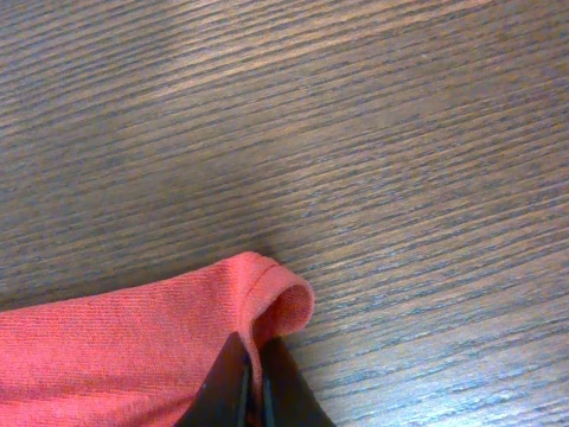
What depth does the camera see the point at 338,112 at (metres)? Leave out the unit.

0.107

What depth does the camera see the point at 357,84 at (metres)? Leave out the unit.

0.109

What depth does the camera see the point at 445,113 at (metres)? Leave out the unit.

0.108

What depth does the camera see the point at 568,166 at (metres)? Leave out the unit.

0.107

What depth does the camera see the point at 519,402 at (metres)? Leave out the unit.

0.099

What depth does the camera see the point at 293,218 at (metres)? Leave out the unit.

0.103

